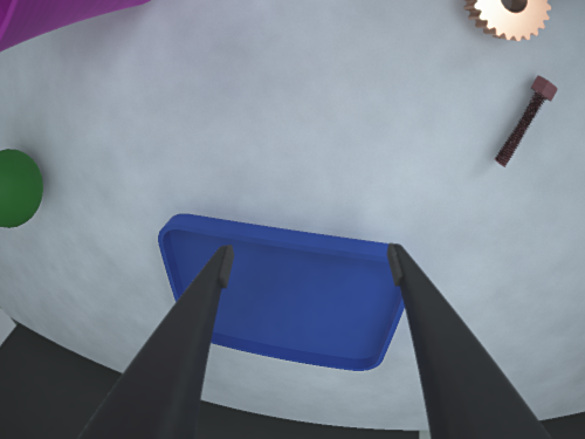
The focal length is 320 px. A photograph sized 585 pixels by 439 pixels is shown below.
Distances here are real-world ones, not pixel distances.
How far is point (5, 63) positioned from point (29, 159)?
0.293 feet

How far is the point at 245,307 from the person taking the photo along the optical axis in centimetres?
25.2

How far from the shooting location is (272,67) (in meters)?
0.150

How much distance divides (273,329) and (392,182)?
0.528 ft

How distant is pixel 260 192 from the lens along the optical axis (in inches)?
7.58

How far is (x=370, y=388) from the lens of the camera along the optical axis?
0.971ft

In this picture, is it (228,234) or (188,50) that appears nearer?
(188,50)

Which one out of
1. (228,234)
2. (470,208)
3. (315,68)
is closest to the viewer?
(315,68)

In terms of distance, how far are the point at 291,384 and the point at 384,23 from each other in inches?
13.09

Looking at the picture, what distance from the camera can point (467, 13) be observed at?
4.47 inches

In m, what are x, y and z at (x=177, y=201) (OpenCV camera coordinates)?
(-0.078, -0.011, 0.211)

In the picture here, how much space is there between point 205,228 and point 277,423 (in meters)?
0.374

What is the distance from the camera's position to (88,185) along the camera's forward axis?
8.77 inches

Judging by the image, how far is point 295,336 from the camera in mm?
261

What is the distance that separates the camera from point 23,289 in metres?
0.385

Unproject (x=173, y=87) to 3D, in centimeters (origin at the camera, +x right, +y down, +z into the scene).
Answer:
(-6.8, -7.4, 16.6)

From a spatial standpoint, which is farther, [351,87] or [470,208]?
[470,208]
